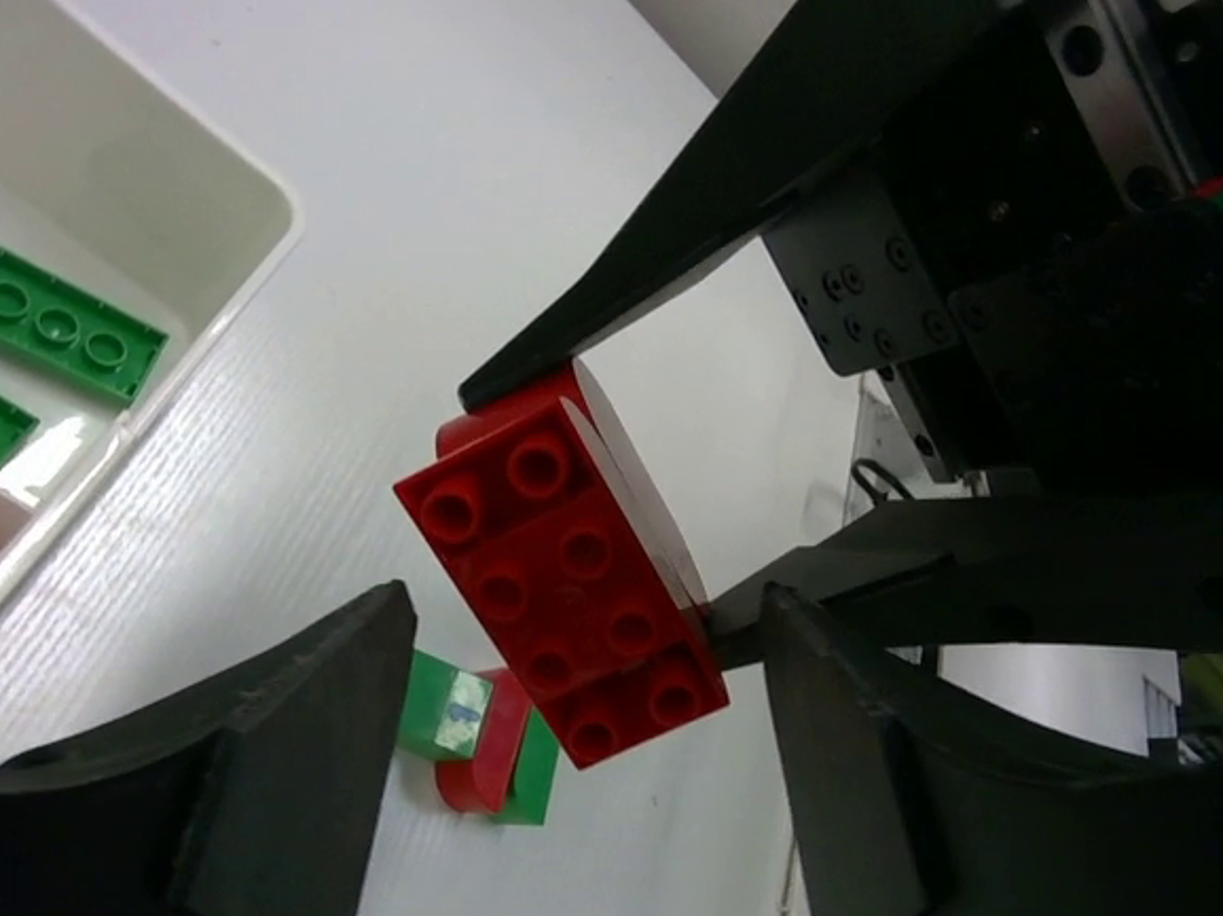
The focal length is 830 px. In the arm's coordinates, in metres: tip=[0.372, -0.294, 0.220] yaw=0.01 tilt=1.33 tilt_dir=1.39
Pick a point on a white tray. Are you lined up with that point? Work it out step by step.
White tray: at (68, 161)
Where the gripper would land if lowered straight down: (581, 605)
Offset right in the picture ≈ -0.101 m
Offset up in the picture ≈ 0.177 m
Picture right, in the arm's axes = (cos(yaw), sin(yaw)) = (cos(0.01), sin(0.01)) = (1.000, 0.010)
Picture up, in the arm's axes = (-sin(yaw), cos(yaw)) = (-0.010, 1.000)
Move = offset right * picture right + offset up * picture up = -0.101 * (1.000, 0.010) + 0.177 * (-0.010, 1.000) = (-0.103, 0.176) m
Target = tip + move = (0.372, -0.294) + (-0.103, 0.176) = (0.269, -0.118) m
Length of the move = sqrt((-0.103)^2 + 0.176^2) = 0.204 m
Lined up (within 0.02 m)? 0.204 >= 0.02, so no
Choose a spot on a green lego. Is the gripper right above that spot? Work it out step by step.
Green lego: at (445, 701)
Where the gripper would land if lowered straight down: (581, 605)
Offset right in the picture ≈ 0.063 m, after correcting for the viewing angle (in raw pixels, the point is left of the landing spot)
Offset up in the picture ≈ 0.012 m, after correcting for the viewing angle (in raw pixels, the point is below the landing spot)
Picture right, in the arm's axes = (cos(yaw), sin(yaw)) = (cos(0.01), sin(0.01)) = (1.000, 0.010)
Picture up, in the arm's axes = (-sin(yaw), cos(yaw)) = (-0.010, 1.000)
Move = offset right * picture right + offset up * picture up = 0.063 * (1.000, 0.010) + 0.012 * (-0.010, 1.000) = (0.063, 0.013) m
Target = tip + move = (0.372, -0.294) + (0.063, 0.013) = (0.435, -0.281) m
Length of the move = sqrt(0.063^2 + 0.013^2) = 0.064 m
Lined up (within 0.02 m)? 0.064 >= 0.02, so no
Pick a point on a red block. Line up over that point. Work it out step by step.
Red block: at (472, 785)
Where the gripper would land if lowered straight down: (581, 605)
Offset right in the picture ≈ 0.079 m, after correcting for the viewing angle (in raw pixels, the point is left of the landing spot)
Offset up in the picture ≈ -0.019 m
Picture right, in the arm's axes = (cos(yaw), sin(yaw)) = (cos(0.01), sin(0.01)) = (1.000, 0.010)
Picture up, in the arm's axes = (-sin(yaw), cos(yaw)) = (-0.010, 1.000)
Move = offset right * picture right + offset up * picture up = 0.079 * (1.000, 0.010) + (-0.019) * (-0.010, 1.000) = (0.079, -0.018) m
Target = tip + move = (0.372, -0.294) + (0.079, -0.018) = (0.451, -0.312) m
Length of the move = sqrt(0.079^2 + (-0.018)^2) = 0.081 m
Lined up to begin with (within 0.02 m)? 0.081 >= 0.02, so no
